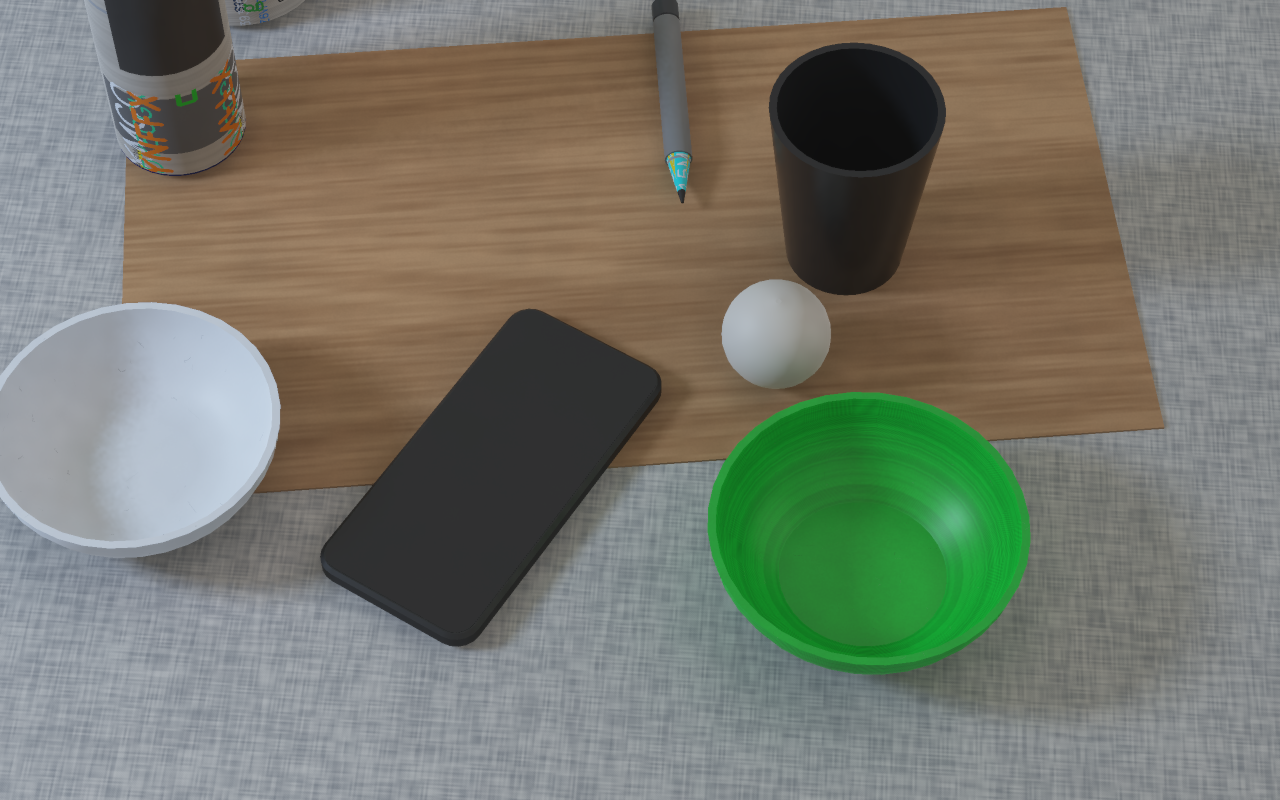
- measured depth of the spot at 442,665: 100.4 cm
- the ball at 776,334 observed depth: 104.0 cm
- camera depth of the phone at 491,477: 103.9 cm
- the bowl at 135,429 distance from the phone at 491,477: 13.9 cm
